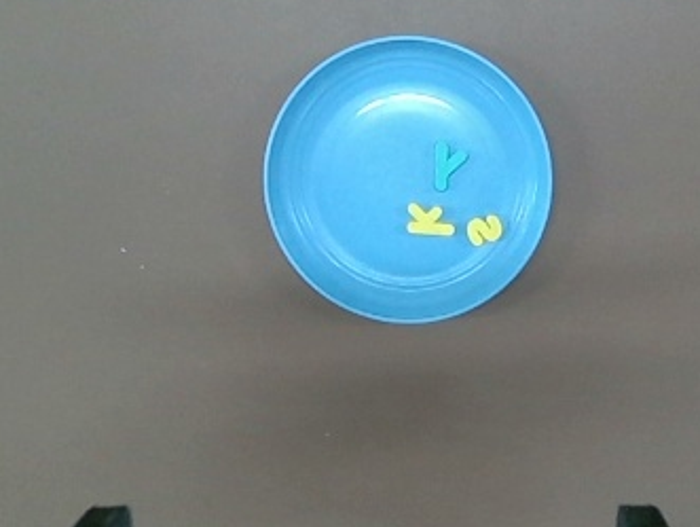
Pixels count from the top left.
<question>How far away from the viewer does the blue plate at (x=362, y=142) sit (centimetres)?</question>
<answer>around 57.1 centimetres</answer>
